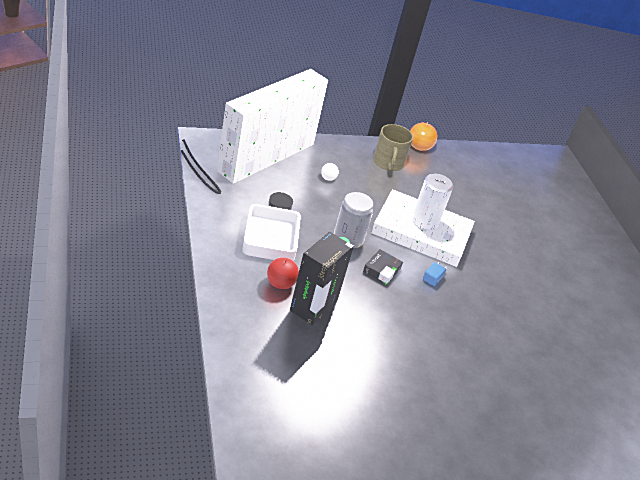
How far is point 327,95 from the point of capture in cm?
381.0

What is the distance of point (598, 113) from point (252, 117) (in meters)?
2.81

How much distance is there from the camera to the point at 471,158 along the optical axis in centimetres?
224.5

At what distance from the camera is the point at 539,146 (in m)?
2.36

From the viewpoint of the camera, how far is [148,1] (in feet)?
13.61

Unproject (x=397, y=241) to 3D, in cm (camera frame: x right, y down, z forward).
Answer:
(18.0, 0.3, 191.7)

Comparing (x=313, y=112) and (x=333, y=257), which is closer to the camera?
(x=333, y=257)

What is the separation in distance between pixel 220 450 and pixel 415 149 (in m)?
1.10

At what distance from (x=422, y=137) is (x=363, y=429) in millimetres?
930

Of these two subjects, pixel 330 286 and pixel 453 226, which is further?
pixel 453 226

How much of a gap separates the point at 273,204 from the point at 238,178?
0.406 ft

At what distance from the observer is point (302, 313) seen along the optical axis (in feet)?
5.50

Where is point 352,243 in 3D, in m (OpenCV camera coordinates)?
(0.073, 0.008, 1.857)

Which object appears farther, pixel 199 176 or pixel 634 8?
pixel 634 8

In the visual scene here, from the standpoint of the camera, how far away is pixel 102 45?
375.9 centimetres

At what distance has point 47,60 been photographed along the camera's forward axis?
11.738 feet

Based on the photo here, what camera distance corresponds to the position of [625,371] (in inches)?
68.95
